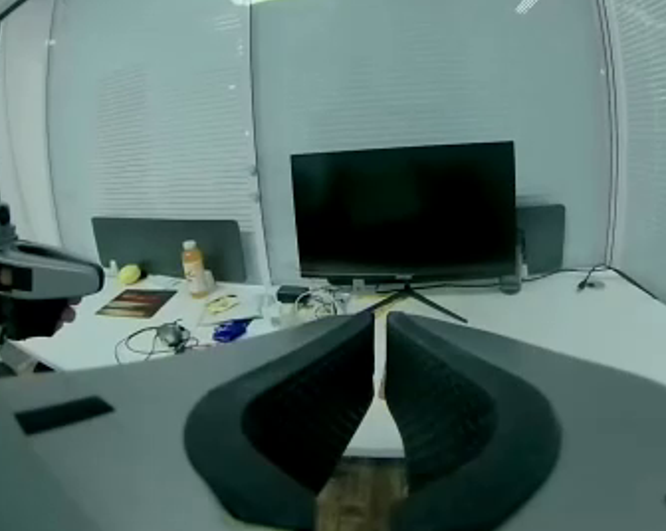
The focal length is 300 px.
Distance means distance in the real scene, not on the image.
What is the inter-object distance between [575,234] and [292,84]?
42.23 inches

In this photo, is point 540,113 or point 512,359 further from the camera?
point 540,113

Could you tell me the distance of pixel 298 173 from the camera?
0.79 m

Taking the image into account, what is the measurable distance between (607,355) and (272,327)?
2.543ft

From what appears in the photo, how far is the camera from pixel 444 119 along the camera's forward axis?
0.77 m

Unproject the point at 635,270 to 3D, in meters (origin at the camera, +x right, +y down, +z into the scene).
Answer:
(0.946, 0.088, 0.695)

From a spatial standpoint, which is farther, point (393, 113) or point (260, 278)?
point (260, 278)

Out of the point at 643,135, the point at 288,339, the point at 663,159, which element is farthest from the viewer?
the point at 643,135

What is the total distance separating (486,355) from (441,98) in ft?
2.90

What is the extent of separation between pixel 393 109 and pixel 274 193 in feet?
1.55

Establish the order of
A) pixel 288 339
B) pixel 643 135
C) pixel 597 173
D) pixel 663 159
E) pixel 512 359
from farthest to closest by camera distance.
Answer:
pixel 597 173 > pixel 643 135 > pixel 663 159 > pixel 288 339 > pixel 512 359

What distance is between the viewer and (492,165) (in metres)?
0.63

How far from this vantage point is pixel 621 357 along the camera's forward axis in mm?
479

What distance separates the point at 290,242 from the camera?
3.388ft

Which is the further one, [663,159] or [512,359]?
[663,159]

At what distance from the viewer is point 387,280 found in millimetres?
946

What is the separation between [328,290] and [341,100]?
1.953 feet

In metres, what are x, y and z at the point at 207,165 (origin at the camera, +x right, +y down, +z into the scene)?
(-0.452, -0.329, 0.996)

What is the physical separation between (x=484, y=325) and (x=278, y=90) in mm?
919

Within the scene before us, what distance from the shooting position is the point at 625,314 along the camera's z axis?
1.919ft

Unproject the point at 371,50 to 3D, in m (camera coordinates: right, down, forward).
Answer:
(0.100, -0.639, 0.739)

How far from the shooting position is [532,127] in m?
0.72

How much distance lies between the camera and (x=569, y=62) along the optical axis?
601 mm
